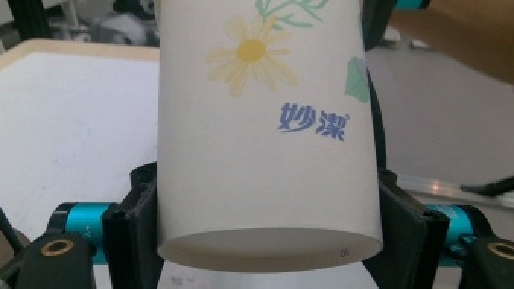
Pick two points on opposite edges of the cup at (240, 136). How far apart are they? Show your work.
True size ≈ 5.3 cm
Opposite edges: (158, 136), (373, 136)
Size in the image = 373 − 158 = 215 px
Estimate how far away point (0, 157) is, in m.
0.33
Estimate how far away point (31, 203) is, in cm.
28.2
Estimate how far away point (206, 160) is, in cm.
7.2
